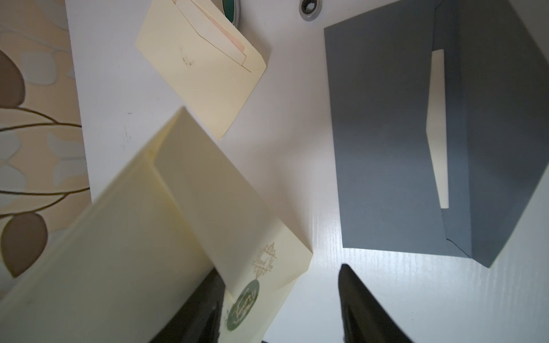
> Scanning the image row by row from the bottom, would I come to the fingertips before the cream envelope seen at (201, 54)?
yes
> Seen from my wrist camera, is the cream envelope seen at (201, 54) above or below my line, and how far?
up 0.101 m
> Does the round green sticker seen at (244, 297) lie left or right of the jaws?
left
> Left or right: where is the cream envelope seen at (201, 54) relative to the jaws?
left
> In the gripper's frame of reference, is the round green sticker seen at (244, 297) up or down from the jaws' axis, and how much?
down 0.033 m
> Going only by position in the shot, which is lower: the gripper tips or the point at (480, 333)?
the point at (480, 333)
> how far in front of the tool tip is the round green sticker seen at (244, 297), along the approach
0.011 m
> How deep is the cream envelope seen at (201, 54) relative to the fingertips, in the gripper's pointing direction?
0.241 m
